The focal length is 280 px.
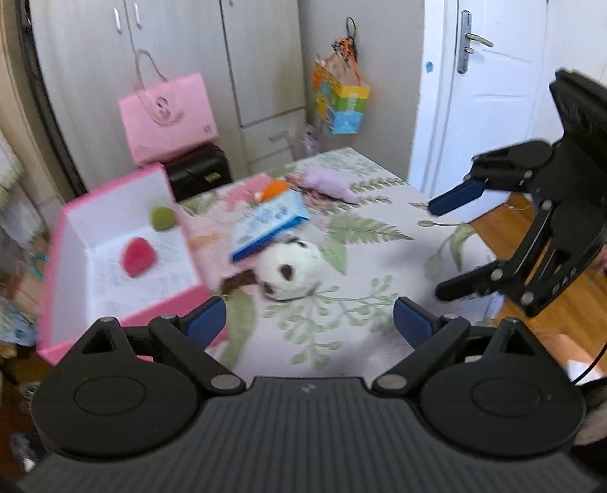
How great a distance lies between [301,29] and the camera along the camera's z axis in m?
1.030

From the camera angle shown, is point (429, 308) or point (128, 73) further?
point (128, 73)

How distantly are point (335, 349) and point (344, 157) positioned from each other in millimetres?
434

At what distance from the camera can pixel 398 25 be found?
0.633 m

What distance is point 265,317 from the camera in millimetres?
332

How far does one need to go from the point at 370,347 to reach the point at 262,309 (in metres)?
0.138

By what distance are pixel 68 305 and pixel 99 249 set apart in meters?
0.175

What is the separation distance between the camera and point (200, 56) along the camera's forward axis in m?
0.851

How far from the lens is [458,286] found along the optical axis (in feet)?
0.542

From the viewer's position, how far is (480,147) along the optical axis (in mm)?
980

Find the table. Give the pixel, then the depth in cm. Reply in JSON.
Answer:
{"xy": [341, 322], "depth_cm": 32.2}

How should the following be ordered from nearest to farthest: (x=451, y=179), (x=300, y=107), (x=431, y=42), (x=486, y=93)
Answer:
(x=431, y=42)
(x=486, y=93)
(x=451, y=179)
(x=300, y=107)

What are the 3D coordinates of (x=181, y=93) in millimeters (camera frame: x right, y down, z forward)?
(-431, -486, 820)

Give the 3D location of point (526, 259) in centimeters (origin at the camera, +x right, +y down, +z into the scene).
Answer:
(12.8, 1.5, 12.9)

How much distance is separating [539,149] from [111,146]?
1.160 m

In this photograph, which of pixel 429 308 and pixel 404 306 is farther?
pixel 429 308

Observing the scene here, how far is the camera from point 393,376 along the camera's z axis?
2.37 inches

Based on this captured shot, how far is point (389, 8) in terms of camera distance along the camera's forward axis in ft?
2.033
